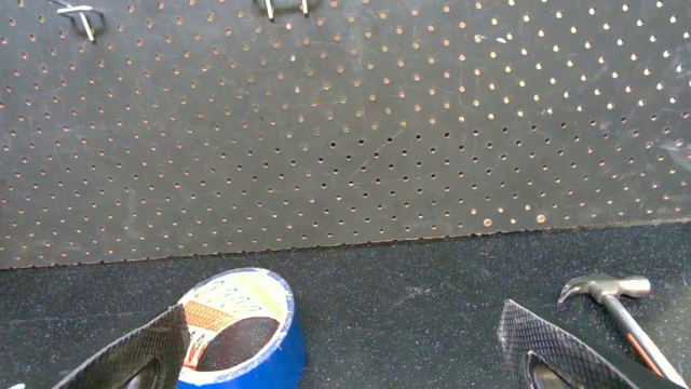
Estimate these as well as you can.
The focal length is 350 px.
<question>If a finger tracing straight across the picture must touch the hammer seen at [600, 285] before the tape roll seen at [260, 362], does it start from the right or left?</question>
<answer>right</answer>
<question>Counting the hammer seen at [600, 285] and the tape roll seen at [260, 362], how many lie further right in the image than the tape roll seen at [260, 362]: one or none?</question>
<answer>one</answer>
